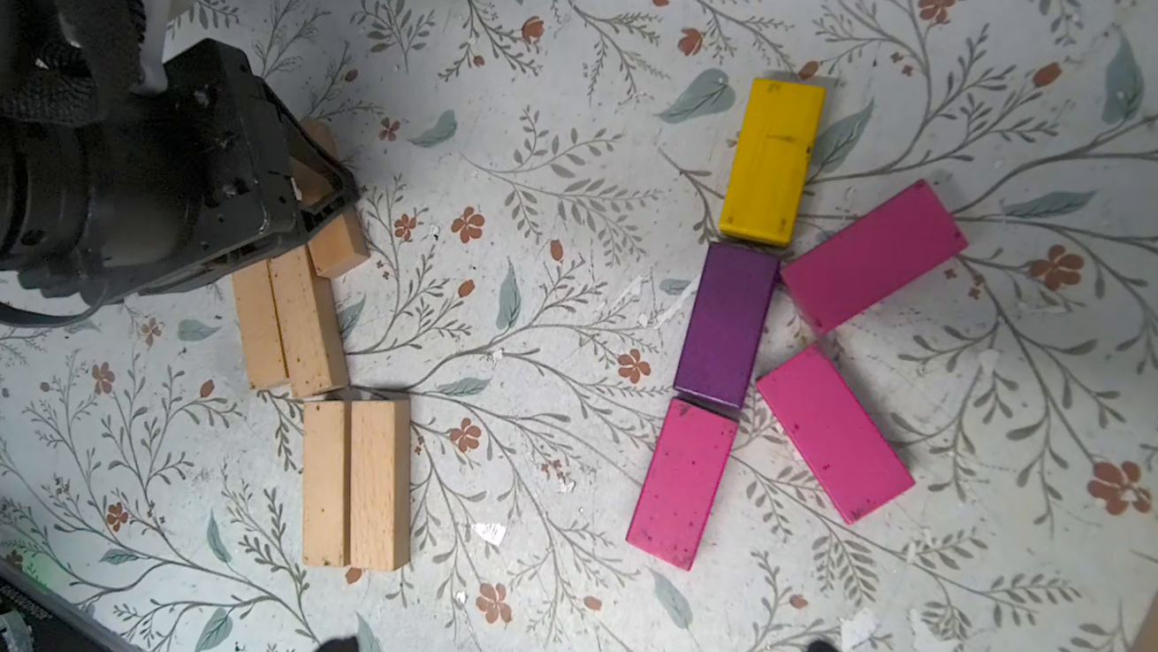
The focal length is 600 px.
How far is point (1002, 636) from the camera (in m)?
0.22
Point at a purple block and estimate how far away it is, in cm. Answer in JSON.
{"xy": [725, 326], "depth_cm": 24.3}
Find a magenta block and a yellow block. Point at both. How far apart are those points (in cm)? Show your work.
Magenta block: at (681, 486), depth ≈ 24.3 cm
Yellow block: at (773, 163), depth ≈ 24.0 cm
Offset in the image plane ≈ 12.7 cm
Depth offset = 24.3 - 24.0 = 0.3 cm
Distance = √(offset in the image plane² + depth offset²) = √(12.7² + 0.3²) = 12.7 cm
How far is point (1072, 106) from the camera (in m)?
0.22
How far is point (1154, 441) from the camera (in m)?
0.21
